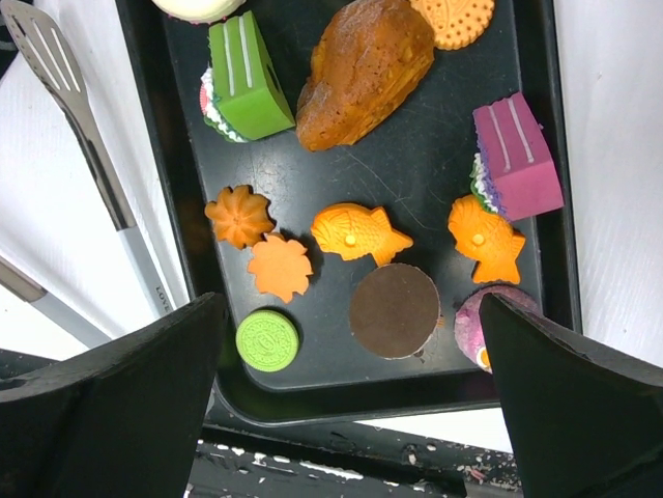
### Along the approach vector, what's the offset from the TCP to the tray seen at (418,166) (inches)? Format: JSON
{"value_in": 5.4}

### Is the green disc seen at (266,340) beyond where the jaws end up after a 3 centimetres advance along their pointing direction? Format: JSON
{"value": true}

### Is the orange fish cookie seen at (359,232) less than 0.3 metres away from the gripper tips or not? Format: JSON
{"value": true}

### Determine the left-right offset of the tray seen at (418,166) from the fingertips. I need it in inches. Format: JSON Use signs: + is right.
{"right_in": 1.6}

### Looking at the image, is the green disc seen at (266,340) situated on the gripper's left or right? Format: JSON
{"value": "left"}

